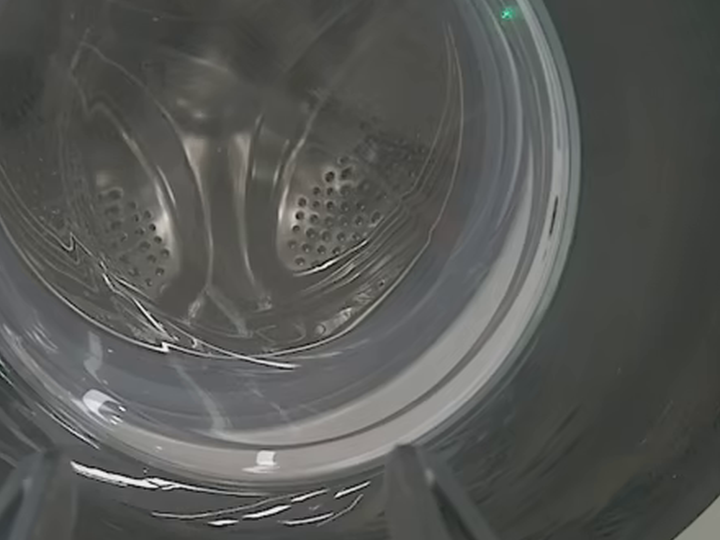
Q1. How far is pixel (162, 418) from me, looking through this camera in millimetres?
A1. Estimated at 452 mm.

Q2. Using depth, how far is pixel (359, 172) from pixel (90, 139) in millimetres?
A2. roughly 147 mm

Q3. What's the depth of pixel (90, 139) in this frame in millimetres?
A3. It's 419 mm away.

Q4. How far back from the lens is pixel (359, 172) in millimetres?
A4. 445 mm or so.

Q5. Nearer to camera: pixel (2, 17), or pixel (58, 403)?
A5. Pixel (2, 17) is closer.

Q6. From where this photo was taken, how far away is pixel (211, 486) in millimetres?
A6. Depth: 438 mm.

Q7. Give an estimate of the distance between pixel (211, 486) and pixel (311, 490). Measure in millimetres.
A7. They're about 57 mm apart.

